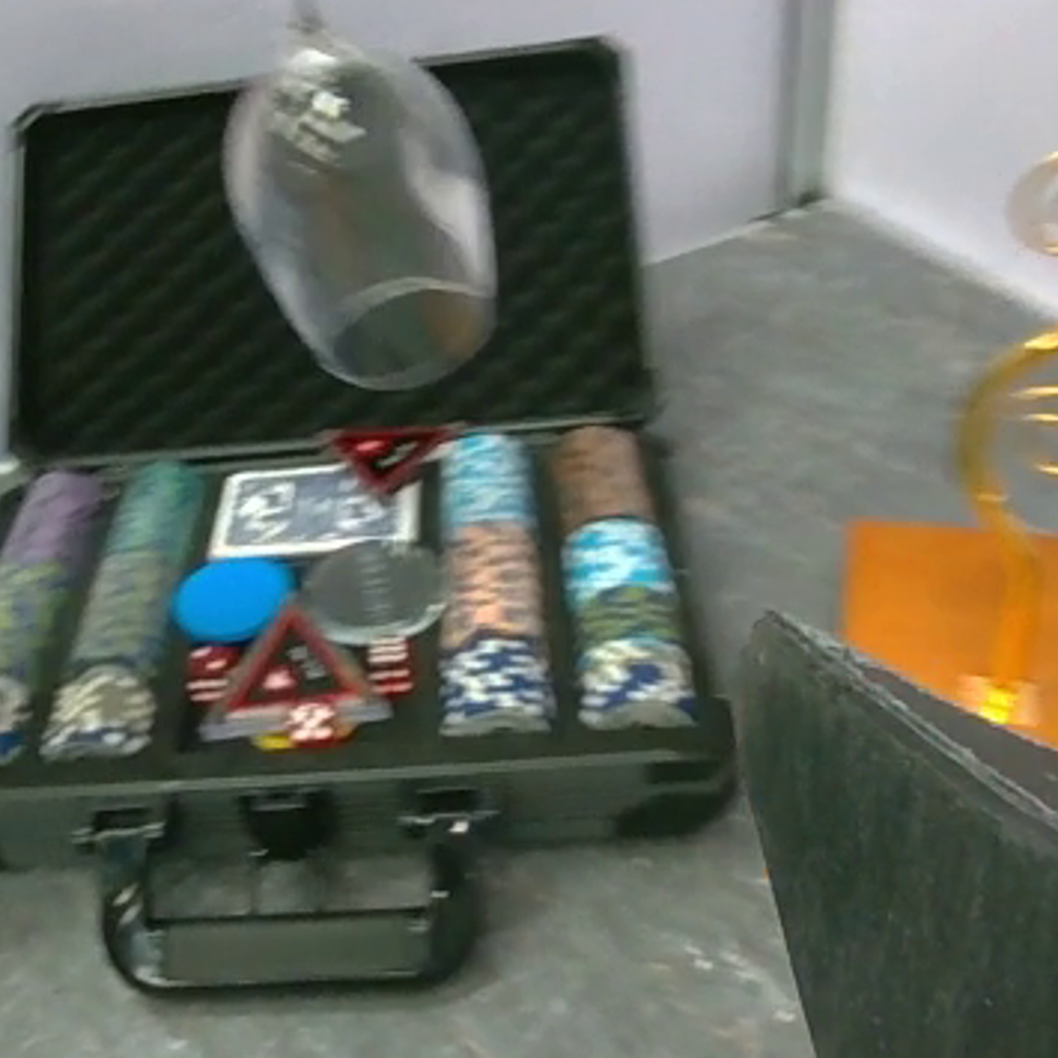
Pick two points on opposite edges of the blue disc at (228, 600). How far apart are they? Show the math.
Real size ≈ 4.8 cm
Edges: (174, 600), (284, 600)
Apparent size = 284 - 174 = 110 px
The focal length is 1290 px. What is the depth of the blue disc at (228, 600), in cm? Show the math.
Distance from the camera = focal length * real size / apparent size = 1290 * 4.8 / 110 = 56.3 cm
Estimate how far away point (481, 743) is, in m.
0.471
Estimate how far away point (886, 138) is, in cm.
87.7
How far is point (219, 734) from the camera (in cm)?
49.8
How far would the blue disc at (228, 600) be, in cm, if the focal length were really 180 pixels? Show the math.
Distance from the camera = focal length * real size / apparent size = 180 * 4.8 / 110 = 7.9 cm
